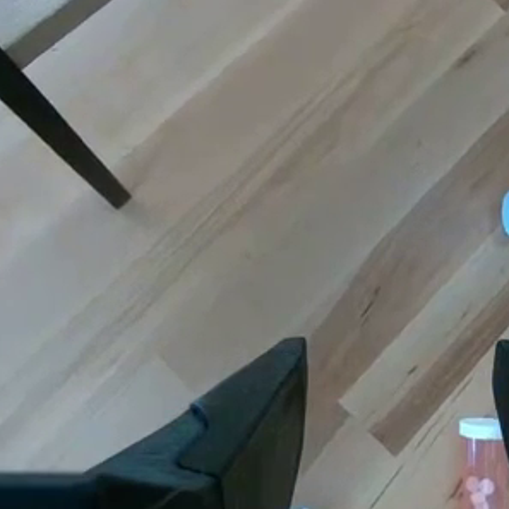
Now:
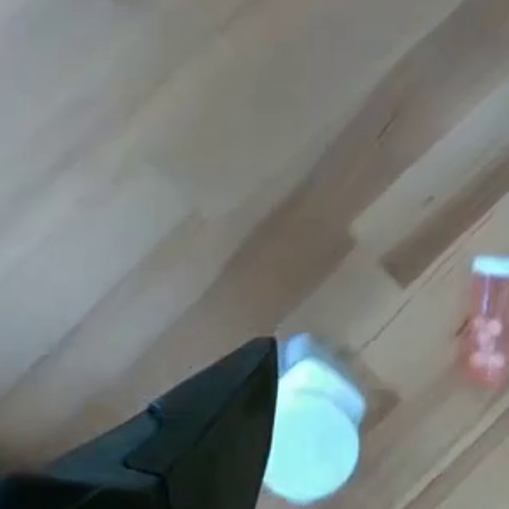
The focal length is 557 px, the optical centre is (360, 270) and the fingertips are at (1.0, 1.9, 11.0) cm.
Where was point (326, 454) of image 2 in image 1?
out of view
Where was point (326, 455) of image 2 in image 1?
out of view
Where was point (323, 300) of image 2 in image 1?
[318, 475]
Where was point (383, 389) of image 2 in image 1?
out of view
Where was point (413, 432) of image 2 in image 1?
out of view
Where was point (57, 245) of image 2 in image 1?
[71, 436]
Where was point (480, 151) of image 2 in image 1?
[455, 321]
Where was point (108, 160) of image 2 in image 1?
[120, 354]
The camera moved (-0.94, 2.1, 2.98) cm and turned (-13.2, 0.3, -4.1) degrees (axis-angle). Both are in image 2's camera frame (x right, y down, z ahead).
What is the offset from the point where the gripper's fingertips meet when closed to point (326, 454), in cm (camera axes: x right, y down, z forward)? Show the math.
Same point in image 1: out of view, so can't triangulate
Estimated depth ≈ 20.1 cm
Right of the camera = (x − centre x) × depth / focal length = (326 − 360) × 20.1 / 557 = -1.2 cm
Down from the camera = (y − centre y) × depth / focal length = (454 − 270) × 20.1 / 557 = 6.6 cm
Offset = (right, down, depth) − fingertips = (-1.2, 6.6, 20.1) − (1.0, 1.9, 11.0) = (-2.2, 4.7, 9.1) cm
If I closed now, would that point be between the fingertips? no
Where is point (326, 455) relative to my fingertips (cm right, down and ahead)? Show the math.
Same point in image 1: out of view, so can't triangulate
Estimated depth ≈ 20.1 cm
Right of the camera = (x − centre x) × depth / focal length = (326 − 360) × 20.1 / 557 = -1.2 cm
Down from the camera = (y − centre y) × depth / focal length = (455 − 270) × 20.1 / 557 = 6.7 cm
Offset = (right, down, depth) − fingertips = (-1.2, 6.7, 20.1) − (1.0, 1.9, 11.0) = (-2.2, 4.8, 9.1) cm
If I closed now, would that point be between the fingertips? no
